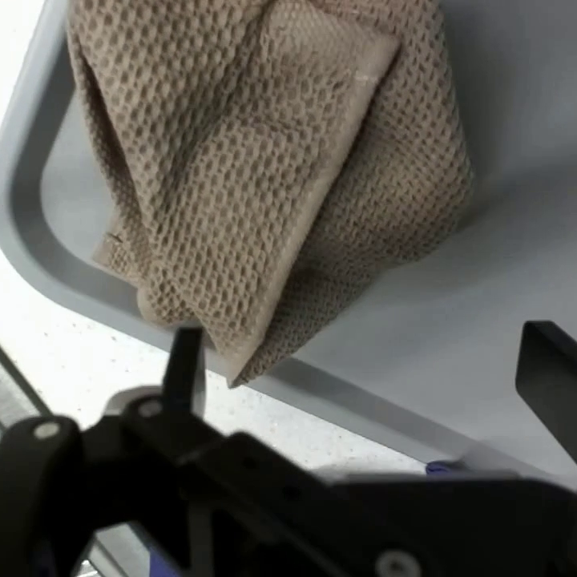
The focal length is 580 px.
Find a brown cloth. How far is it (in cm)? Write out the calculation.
Position in the image: (262, 176)
Endpoints: (112, 198), (466, 154)
Size in pixels = sqrt((466 - 112)^2 + (198 - 154)^2) = 357 px
Actual size: about 13.7 cm
Distance from the camera = focal length * actual size / size in pixels = 580 * 13.7 / 357 = 22.3 cm
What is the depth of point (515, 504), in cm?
8.8
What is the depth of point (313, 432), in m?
0.351
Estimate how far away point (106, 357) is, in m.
0.324
